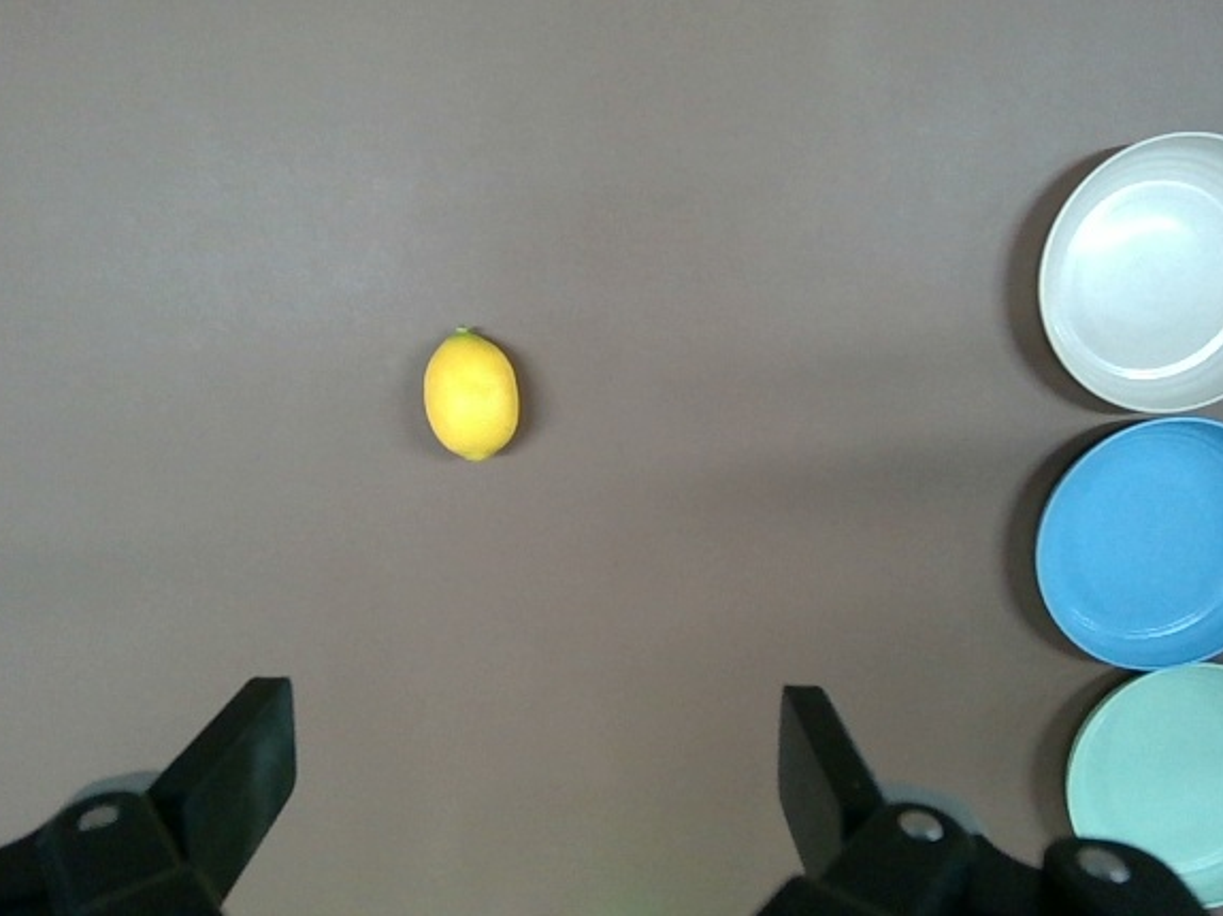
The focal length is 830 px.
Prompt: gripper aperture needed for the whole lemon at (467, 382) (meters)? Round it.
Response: 0.06 m

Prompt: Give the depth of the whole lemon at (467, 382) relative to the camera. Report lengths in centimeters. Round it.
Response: 53 cm

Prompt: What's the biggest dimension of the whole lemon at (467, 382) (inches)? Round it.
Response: 3 in

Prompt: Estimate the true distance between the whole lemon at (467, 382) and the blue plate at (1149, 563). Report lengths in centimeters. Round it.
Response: 51 cm

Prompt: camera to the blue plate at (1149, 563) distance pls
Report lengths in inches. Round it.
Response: 24 in

